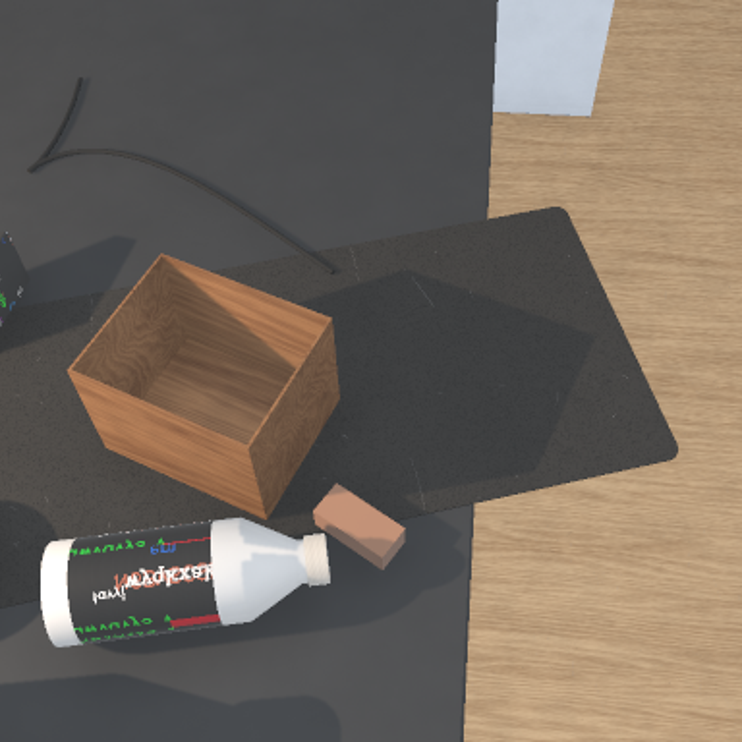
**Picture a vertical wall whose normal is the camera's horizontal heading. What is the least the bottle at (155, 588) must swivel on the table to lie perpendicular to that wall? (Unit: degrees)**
85 deg

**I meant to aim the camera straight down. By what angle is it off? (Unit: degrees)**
34 deg

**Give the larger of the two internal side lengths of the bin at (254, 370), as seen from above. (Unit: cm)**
12 centimetres

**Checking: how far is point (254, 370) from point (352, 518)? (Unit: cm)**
15 centimetres

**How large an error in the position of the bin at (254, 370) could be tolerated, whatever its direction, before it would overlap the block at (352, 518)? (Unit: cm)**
3 centimetres

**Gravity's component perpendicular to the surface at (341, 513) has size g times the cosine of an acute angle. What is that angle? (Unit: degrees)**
1 deg

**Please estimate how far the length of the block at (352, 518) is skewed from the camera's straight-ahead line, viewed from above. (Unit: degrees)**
51 deg

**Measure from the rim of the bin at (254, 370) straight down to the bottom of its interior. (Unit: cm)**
9 centimetres

